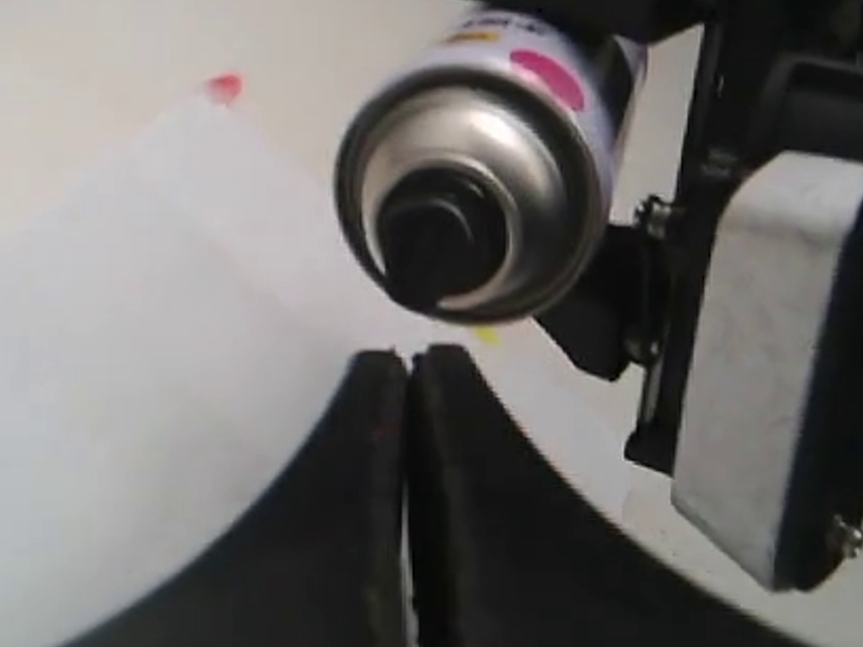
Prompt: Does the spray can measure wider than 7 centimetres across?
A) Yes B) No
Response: B)

